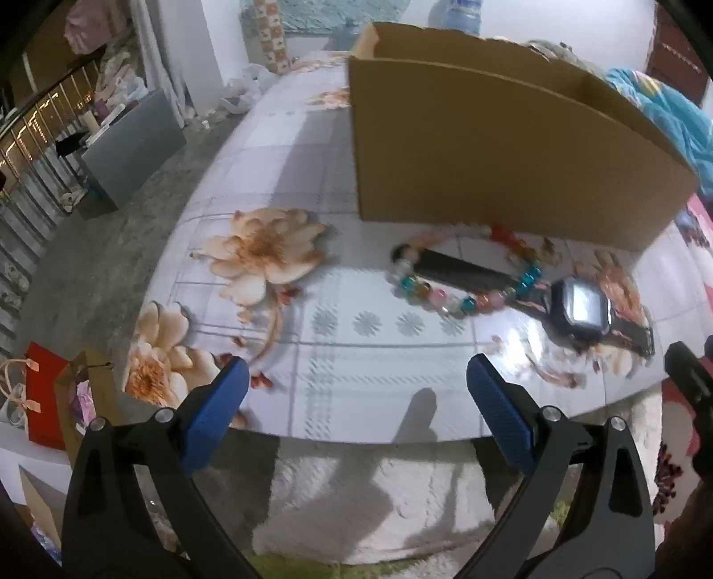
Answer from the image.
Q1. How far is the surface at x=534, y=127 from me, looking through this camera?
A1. ~10.1 cm.

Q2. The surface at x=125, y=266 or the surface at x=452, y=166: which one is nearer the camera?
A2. The surface at x=452, y=166.

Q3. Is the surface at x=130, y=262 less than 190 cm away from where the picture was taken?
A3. Yes.

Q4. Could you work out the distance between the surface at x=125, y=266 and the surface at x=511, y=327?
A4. ~119.9 cm.

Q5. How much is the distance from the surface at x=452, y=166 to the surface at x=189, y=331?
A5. ~18.7 cm.

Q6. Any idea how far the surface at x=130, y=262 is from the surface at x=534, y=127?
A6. ~120.0 cm.

